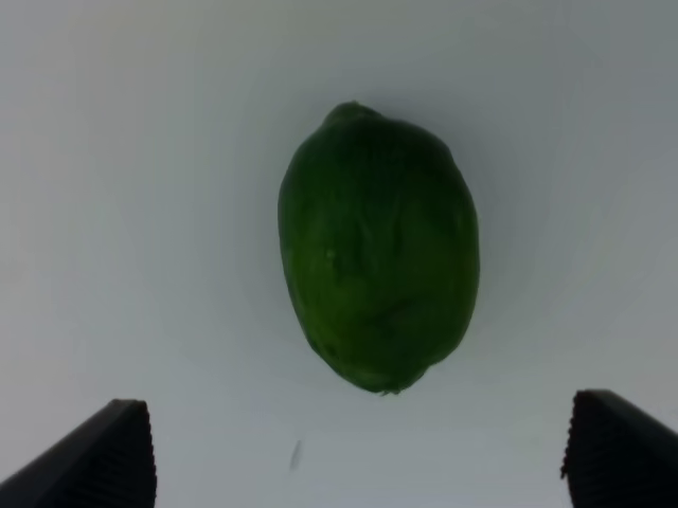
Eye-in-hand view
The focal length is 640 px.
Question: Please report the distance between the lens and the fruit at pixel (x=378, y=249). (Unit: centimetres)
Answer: About 16.0 centimeters.

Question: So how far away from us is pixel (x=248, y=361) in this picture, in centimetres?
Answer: About 21.3 centimeters.

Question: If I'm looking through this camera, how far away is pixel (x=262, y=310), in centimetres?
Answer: About 21.2 centimeters.

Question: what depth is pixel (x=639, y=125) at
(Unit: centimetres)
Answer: About 20.9 centimeters.

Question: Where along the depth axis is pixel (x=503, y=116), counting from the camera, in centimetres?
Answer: About 20.9 centimeters.

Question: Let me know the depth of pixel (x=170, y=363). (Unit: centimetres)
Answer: About 21.2 centimeters.

